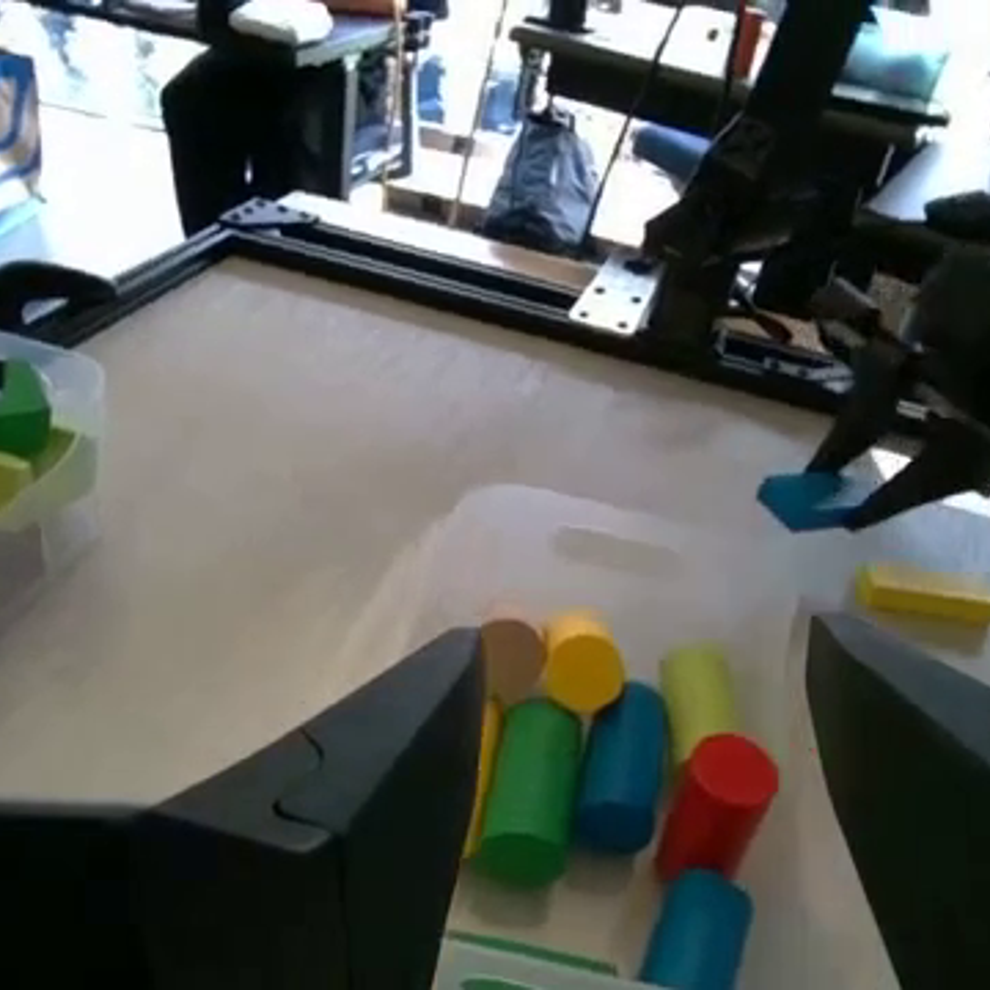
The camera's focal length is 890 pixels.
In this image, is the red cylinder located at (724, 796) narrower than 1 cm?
no
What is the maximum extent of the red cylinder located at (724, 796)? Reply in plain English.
Judging from the image, the red cylinder located at (724, 796) is about 4.8 cm long.
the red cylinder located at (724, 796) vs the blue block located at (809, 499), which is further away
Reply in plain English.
In terms of distance to the camera, between the red cylinder located at (724, 796) and the blue block located at (809, 499) the larger belongs to the blue block.
